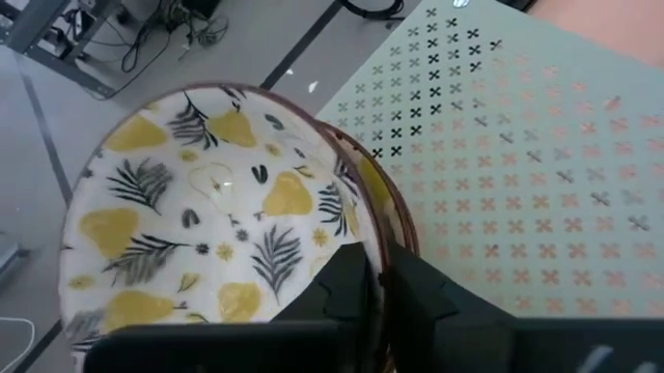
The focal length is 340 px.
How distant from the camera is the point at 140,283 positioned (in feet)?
0.50

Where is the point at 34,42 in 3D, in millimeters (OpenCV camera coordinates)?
(-1769, -865, 1962)

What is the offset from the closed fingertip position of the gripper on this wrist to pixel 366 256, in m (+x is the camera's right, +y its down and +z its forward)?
(-0.001, -0.001, -0.017)

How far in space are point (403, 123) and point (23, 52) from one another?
2.69 m

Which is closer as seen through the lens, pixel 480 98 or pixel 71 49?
pixel 480 98

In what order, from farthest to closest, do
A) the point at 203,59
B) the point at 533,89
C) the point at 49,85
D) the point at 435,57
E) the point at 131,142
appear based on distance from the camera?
the point at 49,85 → the point at 203,59 → the point at 435,57 → the point at 533,89 → the point at 131,142

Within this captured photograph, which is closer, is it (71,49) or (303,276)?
(303,276)

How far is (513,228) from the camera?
0.506 feet

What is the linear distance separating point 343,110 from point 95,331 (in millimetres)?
168

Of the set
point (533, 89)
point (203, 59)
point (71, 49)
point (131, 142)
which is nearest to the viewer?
point (131, 142)

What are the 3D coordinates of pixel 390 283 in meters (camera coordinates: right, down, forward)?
(0.014, 0.023, 0.084)

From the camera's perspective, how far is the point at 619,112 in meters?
0.15

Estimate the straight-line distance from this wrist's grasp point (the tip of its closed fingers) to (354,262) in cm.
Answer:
2.5

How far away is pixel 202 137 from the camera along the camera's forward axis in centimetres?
14.5

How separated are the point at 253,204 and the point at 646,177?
170mm

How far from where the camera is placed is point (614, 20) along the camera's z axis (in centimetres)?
29.1

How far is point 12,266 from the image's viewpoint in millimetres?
2068

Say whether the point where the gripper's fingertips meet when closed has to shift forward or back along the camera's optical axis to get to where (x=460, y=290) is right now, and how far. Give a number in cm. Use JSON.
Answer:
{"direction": "back", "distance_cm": 4.1}

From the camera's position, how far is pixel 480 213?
0.530 feet

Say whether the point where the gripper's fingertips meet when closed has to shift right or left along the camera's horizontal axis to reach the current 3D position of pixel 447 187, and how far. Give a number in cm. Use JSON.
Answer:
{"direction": "right", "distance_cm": 4.8}

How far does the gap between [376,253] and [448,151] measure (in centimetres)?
10.7

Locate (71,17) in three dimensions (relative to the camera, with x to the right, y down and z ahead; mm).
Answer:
(-1700, -1113, 2143)

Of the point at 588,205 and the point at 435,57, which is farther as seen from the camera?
the point at 435,57

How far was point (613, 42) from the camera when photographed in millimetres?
285

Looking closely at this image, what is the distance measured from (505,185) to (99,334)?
7.53 inches

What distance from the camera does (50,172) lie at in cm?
223.3

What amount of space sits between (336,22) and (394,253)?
66.06 inches
